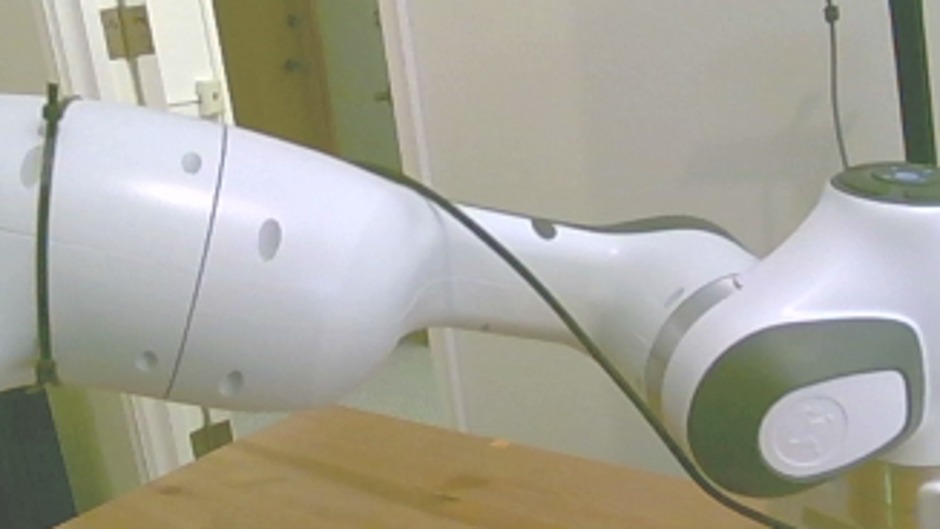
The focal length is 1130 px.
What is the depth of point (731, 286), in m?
0.502
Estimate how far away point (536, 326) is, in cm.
56.2
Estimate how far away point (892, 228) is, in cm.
48.0
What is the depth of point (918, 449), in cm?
51.9
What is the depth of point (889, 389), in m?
0.474
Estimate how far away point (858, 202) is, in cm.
48.9
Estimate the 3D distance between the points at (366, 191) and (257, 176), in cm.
4.4
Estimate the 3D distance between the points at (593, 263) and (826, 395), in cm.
14.2
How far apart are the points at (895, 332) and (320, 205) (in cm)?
24.9
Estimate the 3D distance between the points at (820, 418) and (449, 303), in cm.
17.4
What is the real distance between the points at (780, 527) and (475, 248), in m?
0.264
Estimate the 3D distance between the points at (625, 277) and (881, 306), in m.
0.128
